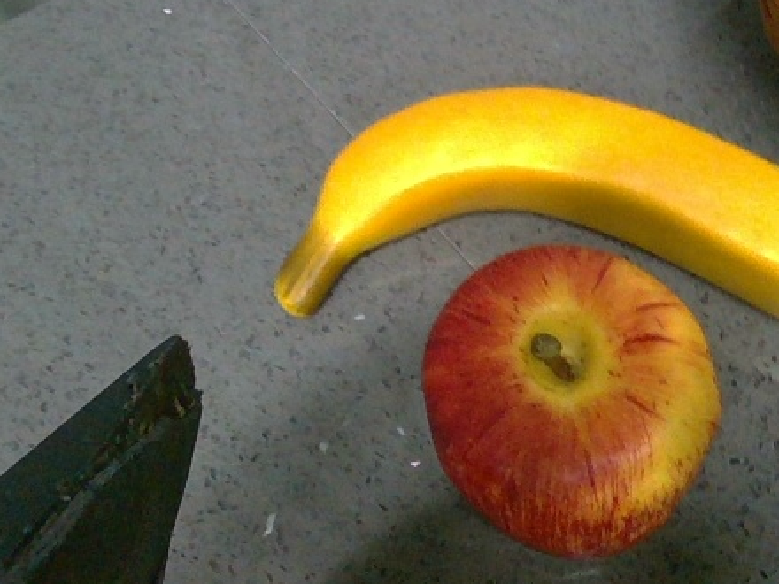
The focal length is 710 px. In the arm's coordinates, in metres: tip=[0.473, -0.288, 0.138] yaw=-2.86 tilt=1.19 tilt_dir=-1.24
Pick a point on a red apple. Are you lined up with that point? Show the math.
Red apple: at (570, 395)
Where the gripper would land if lowered vertically: (481, 464)
Error right in the image ≈ 0.019 m
Error up in the image ≈ 0.013 m
Image right, in the arm's axes = (cos(yaw), sin(yaw)) = (cos(-2.86), sin(-2.86)) = (-0.961, -0.278)
Image up, in the arm's axes = (-sin(yaw), cos(yaw)) = (0.278, -0.961)
Move = error right × image right + error up × image up = 0.019 × (-0.961, -0.278) + 0.013 × (0.278, -0.961) = (-0.015, -0.018) m
Target = tip + move = (0.473, -0.288) + (-0.015, -0.018) = (0.458, -0.306) m
Distance to move = √((-0.015)² + (-0.018)²) = 0.023 m
Lined up (within 0.02 m)? 0.023 ≥ 0.02, so no
